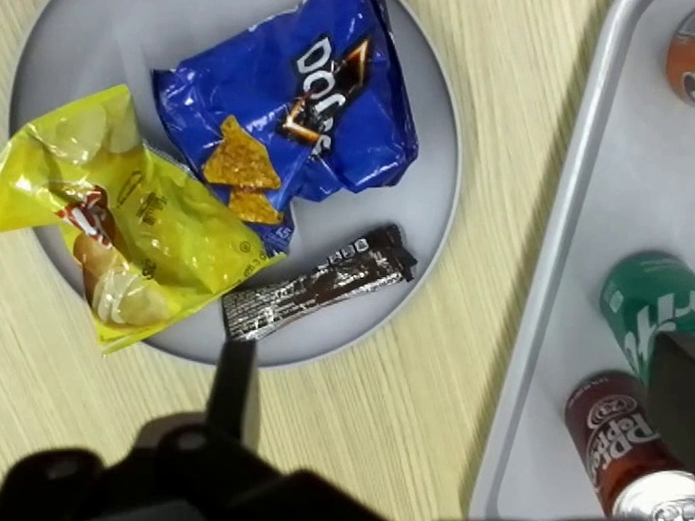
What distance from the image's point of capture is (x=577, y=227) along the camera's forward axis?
0.438 metres

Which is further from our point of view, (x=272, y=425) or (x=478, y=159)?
(x=272, y=425)

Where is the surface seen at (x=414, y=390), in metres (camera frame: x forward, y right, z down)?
(0.479, 0.044, 0.086)

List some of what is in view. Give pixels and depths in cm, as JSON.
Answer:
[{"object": "round grey plate", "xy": [112, 43], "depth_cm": 41.9}, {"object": "glossy yellow chip bag", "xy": [137, 225], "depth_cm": 41.0}, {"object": "slim brown-wrapped bar", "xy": [320, 283], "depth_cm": 45.2}]

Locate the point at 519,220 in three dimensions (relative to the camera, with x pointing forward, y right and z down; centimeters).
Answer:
(44.1, 10.2, -2.3)

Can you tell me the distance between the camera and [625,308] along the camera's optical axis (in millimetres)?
409

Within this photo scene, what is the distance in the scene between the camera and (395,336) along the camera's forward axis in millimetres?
467

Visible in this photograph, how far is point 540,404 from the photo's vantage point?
0.476 meters

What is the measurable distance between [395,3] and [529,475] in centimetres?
31.3

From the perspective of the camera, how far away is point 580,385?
1.539 ft

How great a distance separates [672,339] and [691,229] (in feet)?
1.018

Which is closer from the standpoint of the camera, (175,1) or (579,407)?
(175,1)

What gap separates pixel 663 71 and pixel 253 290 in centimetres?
26.5

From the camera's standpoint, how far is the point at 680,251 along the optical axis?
0.439 metres

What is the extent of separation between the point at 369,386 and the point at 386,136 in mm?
183

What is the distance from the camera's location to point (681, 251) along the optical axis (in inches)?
17.28

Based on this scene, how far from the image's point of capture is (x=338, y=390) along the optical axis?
0.482 metres

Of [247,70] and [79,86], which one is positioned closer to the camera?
[247,70]
